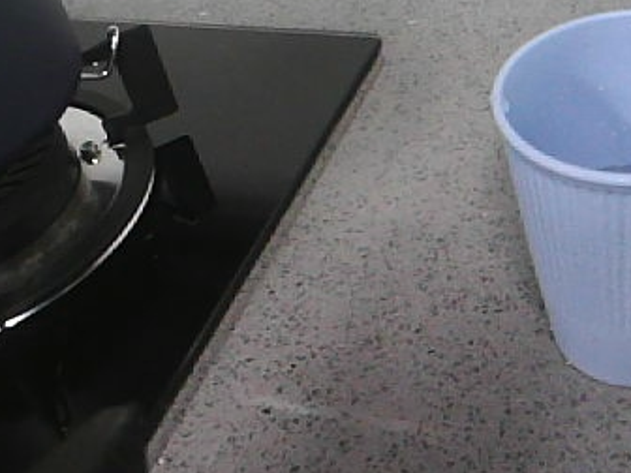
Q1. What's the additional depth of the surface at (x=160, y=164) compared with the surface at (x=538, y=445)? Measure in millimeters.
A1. approx. 151 mm

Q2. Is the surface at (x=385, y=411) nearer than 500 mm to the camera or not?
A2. yes

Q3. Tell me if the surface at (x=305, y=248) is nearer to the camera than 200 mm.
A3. no

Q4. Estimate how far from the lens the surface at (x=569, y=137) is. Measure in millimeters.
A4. approx. 307 mm

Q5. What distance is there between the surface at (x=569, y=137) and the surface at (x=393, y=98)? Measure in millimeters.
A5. approx. 171 mm

